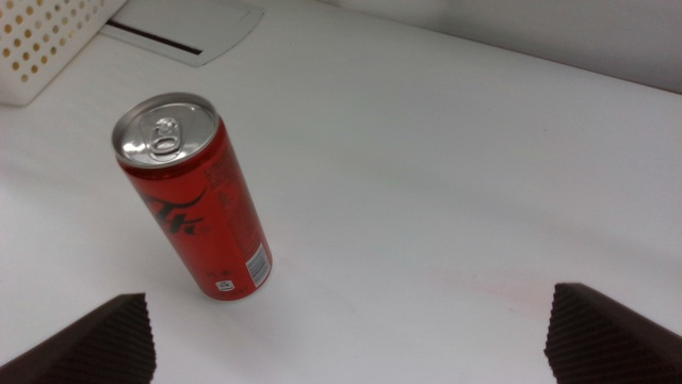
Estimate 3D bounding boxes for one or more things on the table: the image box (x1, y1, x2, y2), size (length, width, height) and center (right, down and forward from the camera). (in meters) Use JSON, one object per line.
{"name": "red soda can", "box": [112, 93, 272, 301], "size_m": [0.051, 0.046, 0.157], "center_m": [-0.080, 0.020, 0.294]}

